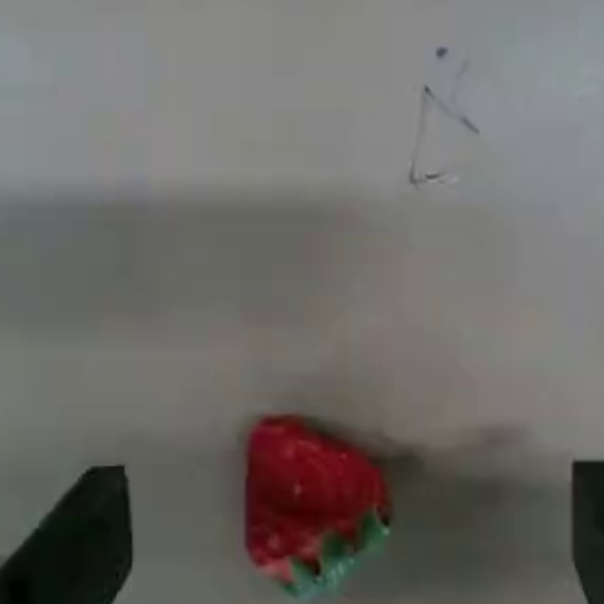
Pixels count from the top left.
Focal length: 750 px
the strawberry range from camera - 6 in
